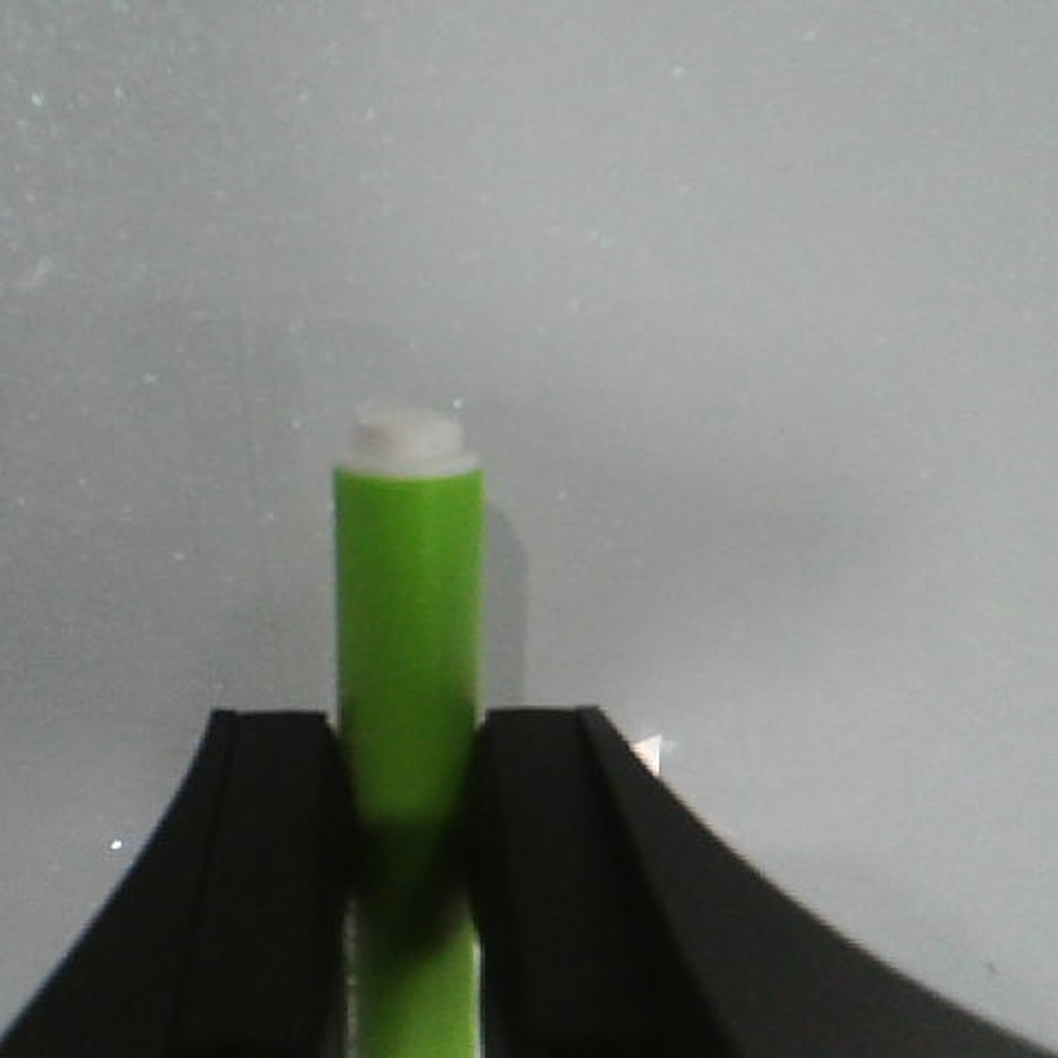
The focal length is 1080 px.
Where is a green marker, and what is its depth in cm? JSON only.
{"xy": [408, 490], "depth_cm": 10.0}
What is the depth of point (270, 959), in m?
0.077
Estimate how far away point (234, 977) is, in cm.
7.6
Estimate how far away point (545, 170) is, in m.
0.132
